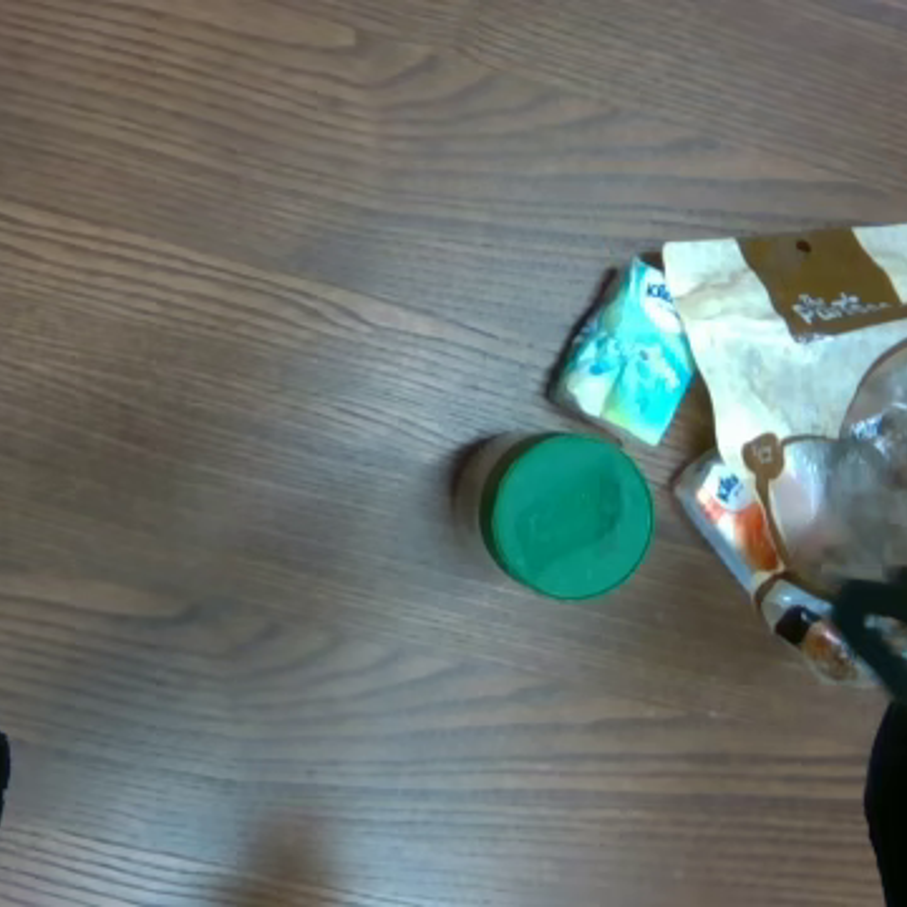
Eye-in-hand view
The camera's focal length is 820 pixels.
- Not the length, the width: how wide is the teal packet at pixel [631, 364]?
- 5.4cm
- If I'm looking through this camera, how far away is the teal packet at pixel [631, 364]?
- 37.4cm
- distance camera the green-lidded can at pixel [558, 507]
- 31.5cm
